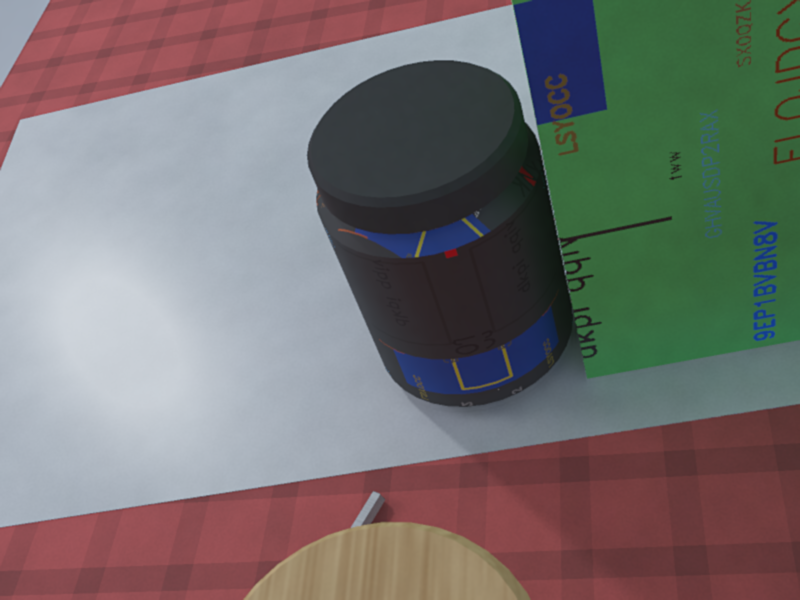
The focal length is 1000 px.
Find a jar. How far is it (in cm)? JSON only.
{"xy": [444, 230], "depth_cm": 29.2}
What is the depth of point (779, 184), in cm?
28.7
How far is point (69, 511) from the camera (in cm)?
37.1
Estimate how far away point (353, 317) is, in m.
0.40
